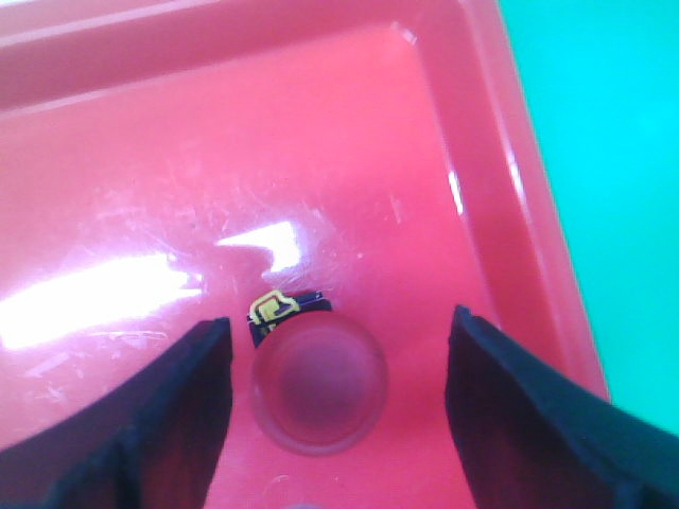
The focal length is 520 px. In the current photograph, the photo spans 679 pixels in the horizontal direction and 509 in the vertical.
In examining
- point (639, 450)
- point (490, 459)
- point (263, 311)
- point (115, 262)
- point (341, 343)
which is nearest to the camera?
point (639, 450)

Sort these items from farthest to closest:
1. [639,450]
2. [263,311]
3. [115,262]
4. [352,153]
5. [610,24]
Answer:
1. [610,24]
2. [352,153]
3. [115,262]
4. [263,311]
5. [639,450]

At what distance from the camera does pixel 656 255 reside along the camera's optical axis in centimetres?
25.0

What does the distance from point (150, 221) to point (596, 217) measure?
199 millimetres

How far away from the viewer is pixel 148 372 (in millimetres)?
88

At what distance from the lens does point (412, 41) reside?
23.2cm

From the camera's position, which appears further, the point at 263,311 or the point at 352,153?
the point at 352,153

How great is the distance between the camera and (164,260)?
20.8 cm

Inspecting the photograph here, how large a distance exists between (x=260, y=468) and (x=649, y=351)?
0.609ft

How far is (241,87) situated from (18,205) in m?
0.097

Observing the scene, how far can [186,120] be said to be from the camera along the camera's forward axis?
213mm

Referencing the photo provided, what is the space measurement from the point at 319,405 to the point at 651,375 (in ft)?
0.616

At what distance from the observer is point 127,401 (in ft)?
0.257

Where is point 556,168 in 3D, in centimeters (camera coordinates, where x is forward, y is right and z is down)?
(24.2, 10.0, -2.9)

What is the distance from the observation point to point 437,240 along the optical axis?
0.229 metres

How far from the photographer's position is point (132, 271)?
0.205 m

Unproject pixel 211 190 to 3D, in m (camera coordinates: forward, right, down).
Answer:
(0.213, -0.053, -0.017)

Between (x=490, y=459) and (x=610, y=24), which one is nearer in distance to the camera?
(x=490, y=459)

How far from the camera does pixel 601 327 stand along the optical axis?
0.796ft

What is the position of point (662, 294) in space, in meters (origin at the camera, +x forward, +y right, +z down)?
(0.250, 0.153, 0.030)

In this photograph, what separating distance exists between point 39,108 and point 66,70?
0.067 ft

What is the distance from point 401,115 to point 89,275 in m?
0.144

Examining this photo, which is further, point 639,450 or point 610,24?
point 610,24
